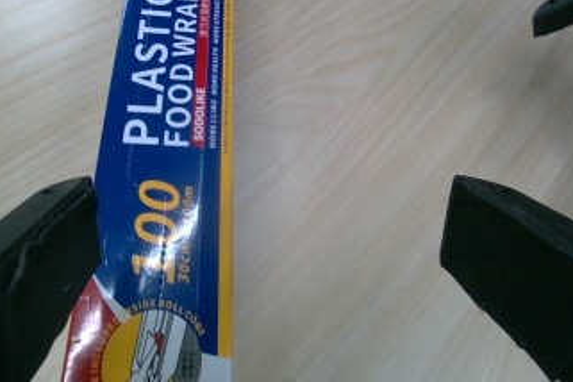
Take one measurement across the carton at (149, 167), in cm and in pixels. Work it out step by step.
Actual span ~ 4.9 cm
Opposite edges: (96, 167), (230, 168)
Span in the image = sqrt((230 - 96)**2 + (168 - 167)**2) = 134 px
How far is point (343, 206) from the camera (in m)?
0.209
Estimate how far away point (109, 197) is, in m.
0.137
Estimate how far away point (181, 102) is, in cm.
15.7
